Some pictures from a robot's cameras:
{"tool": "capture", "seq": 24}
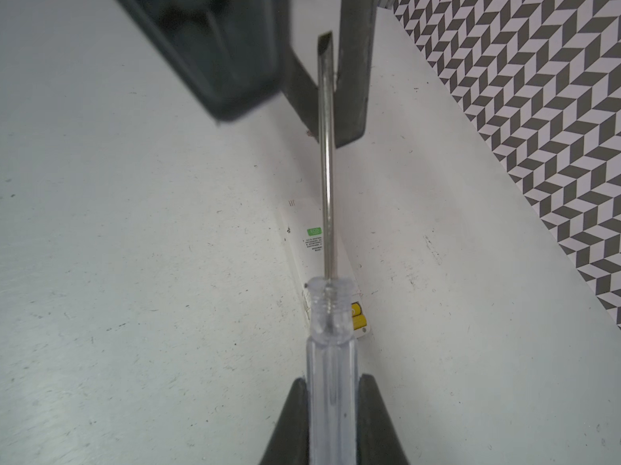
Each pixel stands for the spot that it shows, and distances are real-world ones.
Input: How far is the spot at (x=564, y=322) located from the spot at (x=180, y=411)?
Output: About 48.6 cm apart.
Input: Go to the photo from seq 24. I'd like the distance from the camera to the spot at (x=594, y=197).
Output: Its depth is about 39.5 cm.
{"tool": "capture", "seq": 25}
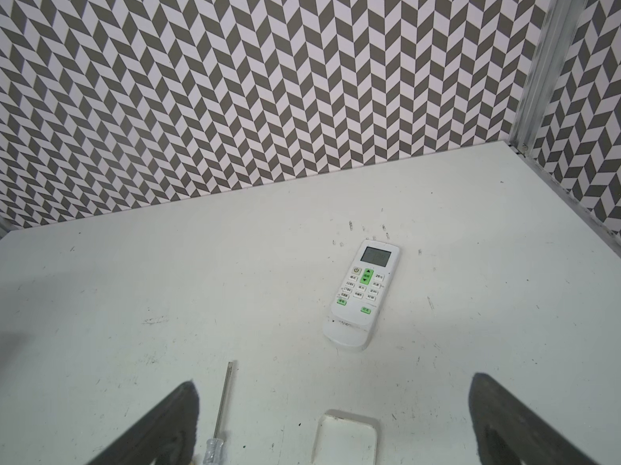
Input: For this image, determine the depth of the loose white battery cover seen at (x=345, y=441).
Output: Estimated at 22.4 cm.
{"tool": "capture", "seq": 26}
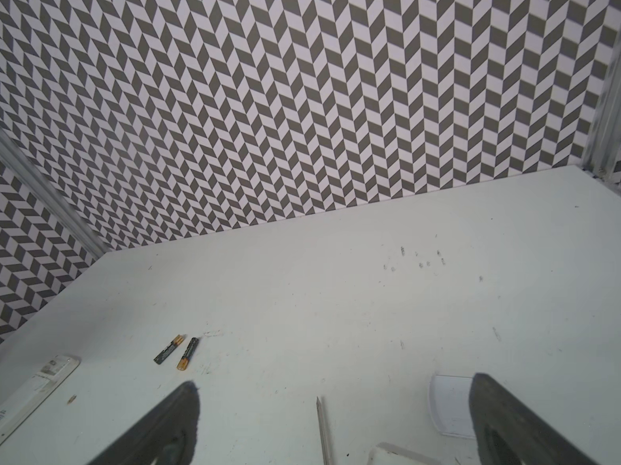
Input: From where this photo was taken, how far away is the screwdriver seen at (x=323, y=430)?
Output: It's about 24.3 cm away.
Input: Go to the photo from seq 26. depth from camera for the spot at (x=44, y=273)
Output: 69.9 cm from the camera.
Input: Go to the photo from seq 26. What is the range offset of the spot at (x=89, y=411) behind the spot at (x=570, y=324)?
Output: Approximately 10.5 cm.
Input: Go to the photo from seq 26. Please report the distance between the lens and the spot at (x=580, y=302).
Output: Somewhere near 26.0 cm.
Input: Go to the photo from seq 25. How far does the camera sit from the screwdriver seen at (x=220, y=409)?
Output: 27.0 cm, roughly.
